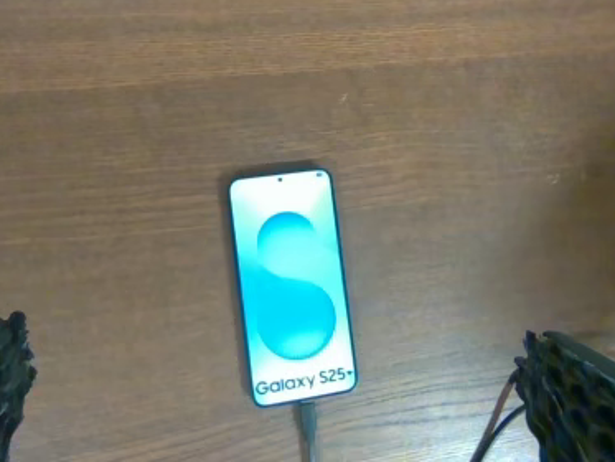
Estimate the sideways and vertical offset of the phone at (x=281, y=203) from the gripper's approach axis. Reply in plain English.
The gripper should go 0.2 centimeters left and 11.8 centimeters down.

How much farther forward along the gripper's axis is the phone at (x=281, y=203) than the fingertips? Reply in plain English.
About 25.7 centimeters, forward only.

